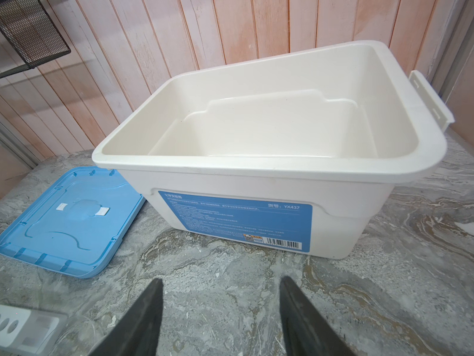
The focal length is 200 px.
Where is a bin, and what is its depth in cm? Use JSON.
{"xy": [257, 171], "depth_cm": 15.3}
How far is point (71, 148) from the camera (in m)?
0.690
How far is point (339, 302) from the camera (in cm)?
22.1
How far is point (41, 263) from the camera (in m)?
0.375
